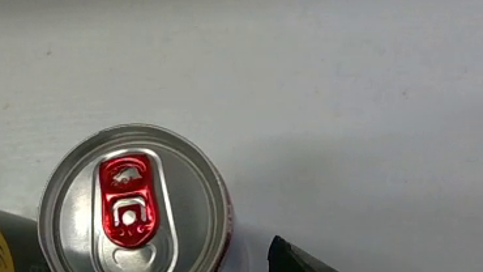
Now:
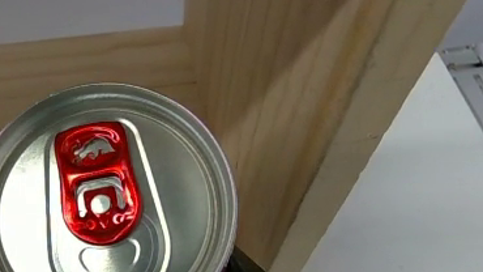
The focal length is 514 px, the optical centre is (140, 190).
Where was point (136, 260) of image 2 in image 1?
moved
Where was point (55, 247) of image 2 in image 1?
moved
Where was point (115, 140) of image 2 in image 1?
moved
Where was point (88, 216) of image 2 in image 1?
moved
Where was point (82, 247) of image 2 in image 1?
moved
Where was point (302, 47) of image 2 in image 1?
out of view
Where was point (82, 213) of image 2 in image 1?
moved
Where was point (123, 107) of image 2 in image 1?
moved
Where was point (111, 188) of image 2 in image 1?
moved
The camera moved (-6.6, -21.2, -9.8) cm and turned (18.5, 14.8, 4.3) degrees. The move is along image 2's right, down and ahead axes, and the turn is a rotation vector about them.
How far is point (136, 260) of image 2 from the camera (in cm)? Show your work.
Match in image 1: it moved, so can't triangulate
Depth ≈ 9.4 cm
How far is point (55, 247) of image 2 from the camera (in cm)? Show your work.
Match in image 1: it moved, so can't triangulate
Depth ≈ 9.8 cm
